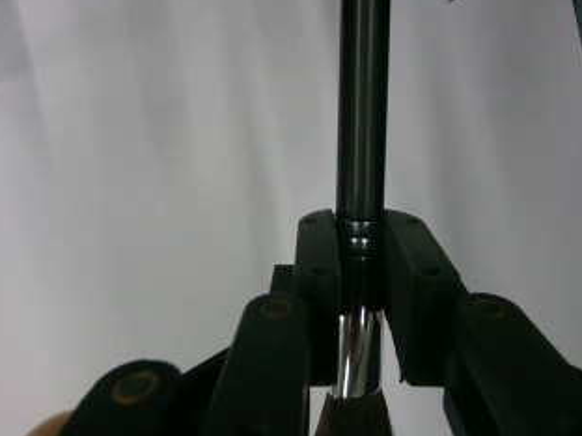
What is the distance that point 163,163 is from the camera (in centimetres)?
22.0

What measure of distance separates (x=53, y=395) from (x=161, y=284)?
0.092m

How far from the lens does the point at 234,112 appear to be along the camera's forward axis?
212 mm

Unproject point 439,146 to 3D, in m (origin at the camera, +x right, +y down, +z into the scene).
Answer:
(0.073, -0.035, 0.193)

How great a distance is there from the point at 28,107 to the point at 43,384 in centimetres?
15.5

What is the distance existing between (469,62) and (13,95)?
0.242 metres

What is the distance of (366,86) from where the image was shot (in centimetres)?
8.4

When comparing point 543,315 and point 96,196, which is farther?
point 96,196

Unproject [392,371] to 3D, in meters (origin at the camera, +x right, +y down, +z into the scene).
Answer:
(0.052, 0.078, 0.202)

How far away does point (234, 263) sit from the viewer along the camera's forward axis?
8.45 inches

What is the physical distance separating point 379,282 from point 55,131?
0.213 meters

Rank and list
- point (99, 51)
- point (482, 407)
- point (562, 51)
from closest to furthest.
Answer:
point (482, 407)
point (562, 51)
point (99, 51)

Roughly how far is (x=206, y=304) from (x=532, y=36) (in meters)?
0.210

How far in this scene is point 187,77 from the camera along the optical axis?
0.216 metres

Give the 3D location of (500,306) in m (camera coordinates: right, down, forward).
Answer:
(0.036, 0.015, 0.067)

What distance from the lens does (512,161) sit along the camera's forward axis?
0.609ft

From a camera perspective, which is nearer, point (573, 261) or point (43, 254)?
point (573, 261)

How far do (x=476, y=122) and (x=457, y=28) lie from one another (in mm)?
46

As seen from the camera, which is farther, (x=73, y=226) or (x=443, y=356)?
(x=73, y=226)

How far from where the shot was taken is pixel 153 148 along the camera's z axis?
22.1 cm

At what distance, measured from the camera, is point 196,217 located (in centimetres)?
21.8

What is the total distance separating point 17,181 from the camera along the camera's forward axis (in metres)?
0.236

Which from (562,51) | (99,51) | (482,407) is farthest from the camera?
(99,51)
